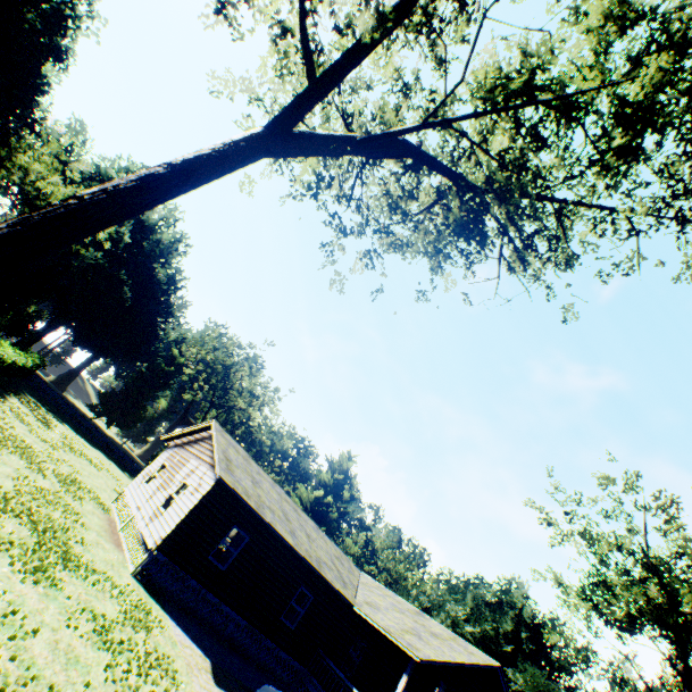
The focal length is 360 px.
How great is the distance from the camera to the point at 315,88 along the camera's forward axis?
21.8 ft

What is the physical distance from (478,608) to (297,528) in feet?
178

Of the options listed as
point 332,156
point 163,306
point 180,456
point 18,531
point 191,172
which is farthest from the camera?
point 163,306

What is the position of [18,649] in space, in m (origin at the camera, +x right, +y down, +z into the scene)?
(-5.60, 5.17, 6.26)

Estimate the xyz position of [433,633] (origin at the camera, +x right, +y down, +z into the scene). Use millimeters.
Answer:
(4398, 14472, 18657)

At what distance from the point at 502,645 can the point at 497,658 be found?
11.1 feet

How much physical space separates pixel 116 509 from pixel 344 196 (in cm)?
2115

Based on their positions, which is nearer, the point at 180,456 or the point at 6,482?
the point at 6,482

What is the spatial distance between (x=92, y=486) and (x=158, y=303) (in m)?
52.9

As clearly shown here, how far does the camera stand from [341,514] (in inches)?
2703

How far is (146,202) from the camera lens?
205 inches

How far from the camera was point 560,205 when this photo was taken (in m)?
11.4

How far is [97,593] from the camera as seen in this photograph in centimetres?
1035

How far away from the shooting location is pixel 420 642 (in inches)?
656

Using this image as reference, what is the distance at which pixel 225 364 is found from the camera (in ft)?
172

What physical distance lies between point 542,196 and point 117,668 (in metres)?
16.5

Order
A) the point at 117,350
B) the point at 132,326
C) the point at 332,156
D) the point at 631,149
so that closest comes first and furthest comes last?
the point at 332,156
the point at 631,149
the point at 132,326
the point at 117,350

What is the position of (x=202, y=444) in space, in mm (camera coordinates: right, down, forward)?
(-8144, 5580, 20679)

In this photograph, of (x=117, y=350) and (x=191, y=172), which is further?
(x=117, y=350)

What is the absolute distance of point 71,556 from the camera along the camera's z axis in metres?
11.0

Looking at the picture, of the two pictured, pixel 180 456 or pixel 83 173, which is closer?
pixel 180 456

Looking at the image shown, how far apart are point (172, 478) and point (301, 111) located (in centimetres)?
1892

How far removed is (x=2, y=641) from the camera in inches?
241
